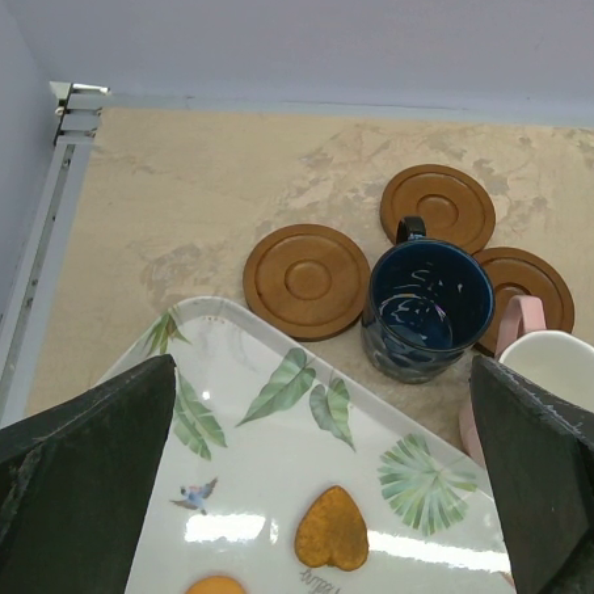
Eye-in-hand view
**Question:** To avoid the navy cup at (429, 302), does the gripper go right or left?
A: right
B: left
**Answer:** B: left

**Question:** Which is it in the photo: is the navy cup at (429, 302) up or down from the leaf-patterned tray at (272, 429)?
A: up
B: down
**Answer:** A: up

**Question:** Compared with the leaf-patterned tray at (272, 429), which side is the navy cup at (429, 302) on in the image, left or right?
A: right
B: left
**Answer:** A: right

